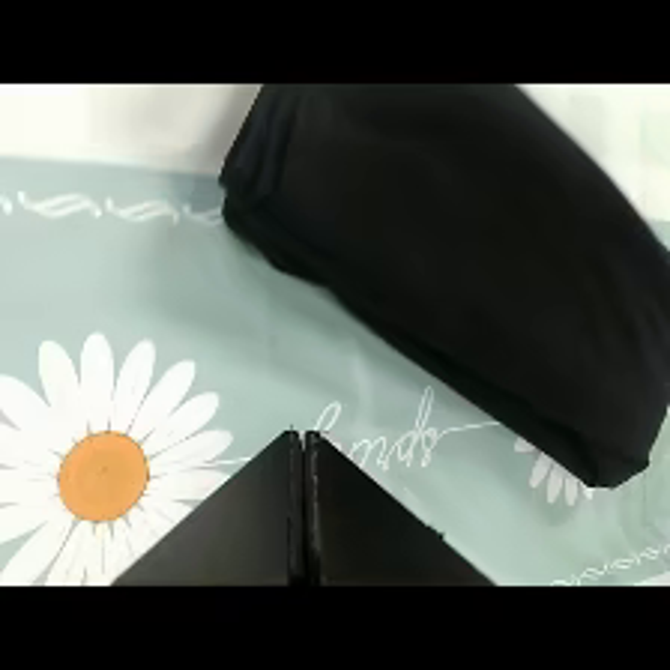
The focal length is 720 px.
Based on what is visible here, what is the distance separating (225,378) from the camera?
1.081ft

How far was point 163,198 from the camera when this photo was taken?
31.1cm

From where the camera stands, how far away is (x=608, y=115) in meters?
0.491

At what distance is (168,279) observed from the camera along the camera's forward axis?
0.313 meters

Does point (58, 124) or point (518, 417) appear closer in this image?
point (58, 124)

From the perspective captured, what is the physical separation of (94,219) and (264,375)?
0.105m

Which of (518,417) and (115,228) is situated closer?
(115,228)

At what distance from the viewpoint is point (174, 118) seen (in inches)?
12.37

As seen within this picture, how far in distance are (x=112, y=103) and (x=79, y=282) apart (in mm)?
77

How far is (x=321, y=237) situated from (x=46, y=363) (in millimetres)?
144

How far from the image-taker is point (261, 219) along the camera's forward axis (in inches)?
13.26

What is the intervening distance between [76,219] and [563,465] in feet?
1.113

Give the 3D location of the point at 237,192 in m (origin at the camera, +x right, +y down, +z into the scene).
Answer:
(-0.034, -0.071, 0.329)

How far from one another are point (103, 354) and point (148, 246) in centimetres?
5.0

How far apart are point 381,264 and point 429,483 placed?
0.412 ft

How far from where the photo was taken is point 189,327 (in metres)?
0.319

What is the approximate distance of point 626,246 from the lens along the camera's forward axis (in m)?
0.498

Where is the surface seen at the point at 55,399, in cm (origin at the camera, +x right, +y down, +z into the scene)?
(-10.2, 2.1, 28.7)

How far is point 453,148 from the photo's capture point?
404 millimetres

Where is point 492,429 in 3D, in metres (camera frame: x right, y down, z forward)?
(0.108, 0.050, 0.431)

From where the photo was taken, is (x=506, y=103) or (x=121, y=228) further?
(x=506, y=103)
